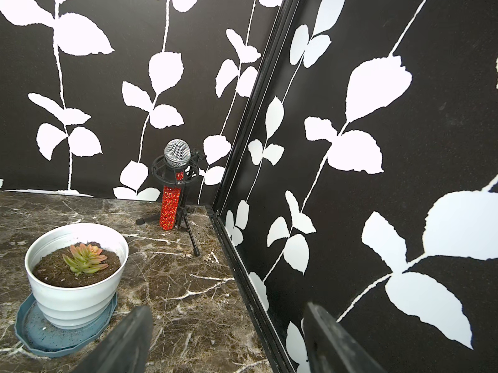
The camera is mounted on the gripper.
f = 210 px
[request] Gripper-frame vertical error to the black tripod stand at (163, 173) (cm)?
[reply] Down by 6.7 cm
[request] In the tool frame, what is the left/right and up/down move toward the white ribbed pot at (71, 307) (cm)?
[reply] Left by 21.3 cm; down by 17.3 cm
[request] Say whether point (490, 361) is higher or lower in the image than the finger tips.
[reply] Lower
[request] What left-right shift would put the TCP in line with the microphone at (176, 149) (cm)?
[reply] Left by 9.7 cm
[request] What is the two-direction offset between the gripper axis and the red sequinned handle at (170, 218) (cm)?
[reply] Left by 13.9 cm; down by 19.8 cm
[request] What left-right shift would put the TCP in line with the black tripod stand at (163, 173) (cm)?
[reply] Left by 12.6 cm
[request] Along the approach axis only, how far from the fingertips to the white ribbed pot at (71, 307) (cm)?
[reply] 13.0 cm
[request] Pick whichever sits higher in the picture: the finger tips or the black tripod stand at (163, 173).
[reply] The black tripod stand at (163, 173)
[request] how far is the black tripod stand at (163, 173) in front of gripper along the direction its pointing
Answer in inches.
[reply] 13.1 in
